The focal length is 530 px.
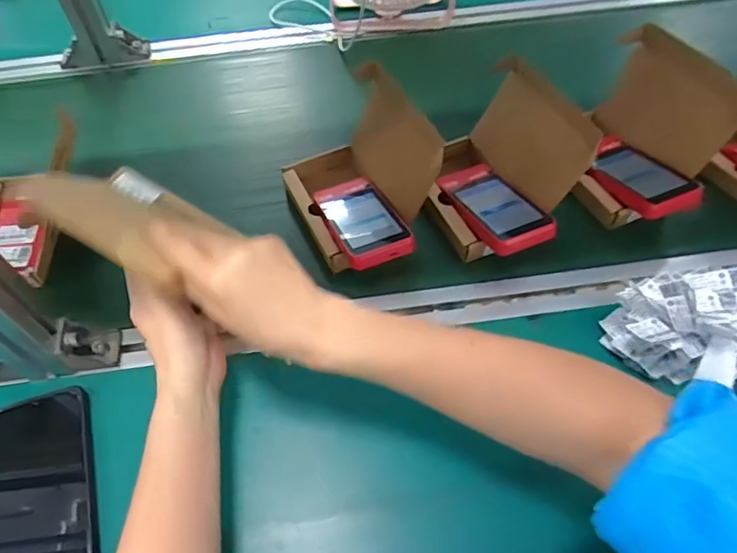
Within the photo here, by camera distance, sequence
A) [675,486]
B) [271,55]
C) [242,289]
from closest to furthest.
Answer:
[675,486] < [242,289] < [271,55]

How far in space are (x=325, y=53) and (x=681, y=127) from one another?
1.460ft

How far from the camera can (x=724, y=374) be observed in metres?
0.42

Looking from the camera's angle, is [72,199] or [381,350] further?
[72,199]

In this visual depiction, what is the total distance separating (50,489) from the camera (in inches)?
16.91

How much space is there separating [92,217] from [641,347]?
1.449 ft

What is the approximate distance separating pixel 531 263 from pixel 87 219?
405 mm

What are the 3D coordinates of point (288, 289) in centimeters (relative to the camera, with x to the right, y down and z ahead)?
(-5.2, 0.8, 33.6)

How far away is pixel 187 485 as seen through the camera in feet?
1.12

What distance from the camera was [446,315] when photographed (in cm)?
50.8

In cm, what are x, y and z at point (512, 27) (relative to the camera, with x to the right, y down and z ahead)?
(20.4, -35.7, 77.7)

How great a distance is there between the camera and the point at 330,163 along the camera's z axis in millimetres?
588

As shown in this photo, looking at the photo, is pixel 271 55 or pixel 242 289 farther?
pixel 271 55

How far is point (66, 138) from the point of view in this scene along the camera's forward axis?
0.47 metres

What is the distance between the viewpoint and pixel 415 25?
2.504 feet

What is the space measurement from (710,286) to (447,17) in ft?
1.70

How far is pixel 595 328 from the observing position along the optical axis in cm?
48.7

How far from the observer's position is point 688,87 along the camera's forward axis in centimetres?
53.6

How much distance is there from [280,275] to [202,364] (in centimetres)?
9.8

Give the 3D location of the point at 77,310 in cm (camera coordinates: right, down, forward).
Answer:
(-27.4, 3.2, 47.9)

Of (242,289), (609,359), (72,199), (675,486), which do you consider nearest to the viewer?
(675,486)

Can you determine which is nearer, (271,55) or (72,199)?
(72,199)

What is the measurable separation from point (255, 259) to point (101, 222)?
0.12 meters
